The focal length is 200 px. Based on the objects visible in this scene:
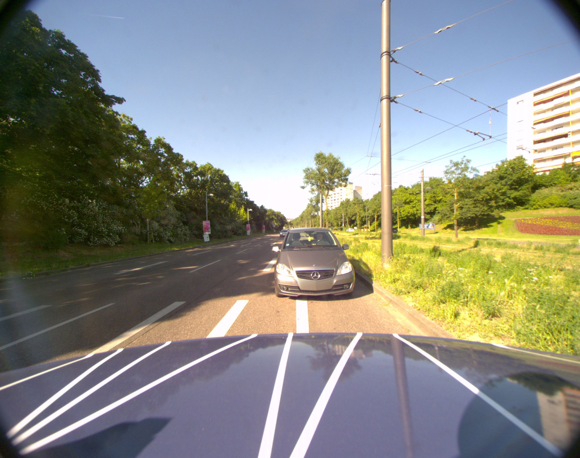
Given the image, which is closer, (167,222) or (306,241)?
(306,241)

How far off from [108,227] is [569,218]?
181ft

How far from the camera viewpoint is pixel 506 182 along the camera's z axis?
35.5m

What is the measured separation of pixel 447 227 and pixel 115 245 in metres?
51.0

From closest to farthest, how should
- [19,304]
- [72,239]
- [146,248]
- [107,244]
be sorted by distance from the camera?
[19,304] → [72,239] → [107,244] → [146,248]

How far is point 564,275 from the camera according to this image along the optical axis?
5.89 metres

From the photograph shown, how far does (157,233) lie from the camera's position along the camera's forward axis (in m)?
20.1

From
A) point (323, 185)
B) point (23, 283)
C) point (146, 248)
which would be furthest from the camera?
point (323, 185)

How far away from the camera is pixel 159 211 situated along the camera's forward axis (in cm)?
2244

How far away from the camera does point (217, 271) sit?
340 inches

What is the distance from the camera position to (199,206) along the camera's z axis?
28.0m

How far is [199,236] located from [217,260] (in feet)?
61.4

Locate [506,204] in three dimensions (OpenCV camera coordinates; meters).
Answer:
(39.02, -4.94, 36.90)

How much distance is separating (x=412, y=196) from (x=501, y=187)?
15.1 m

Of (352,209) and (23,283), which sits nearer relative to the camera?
(23,283)

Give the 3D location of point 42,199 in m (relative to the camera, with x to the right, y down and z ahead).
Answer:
(-16.01, -2.03, 13.13)

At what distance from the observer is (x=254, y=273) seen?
792cm

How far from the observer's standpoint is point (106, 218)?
632 inches

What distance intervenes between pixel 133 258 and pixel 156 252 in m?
2.63

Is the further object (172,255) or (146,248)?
(146,248)

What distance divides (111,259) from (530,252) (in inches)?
949

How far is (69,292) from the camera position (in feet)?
20.2

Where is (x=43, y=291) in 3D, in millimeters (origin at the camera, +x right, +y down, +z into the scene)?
(-7736, 1884, 6365)
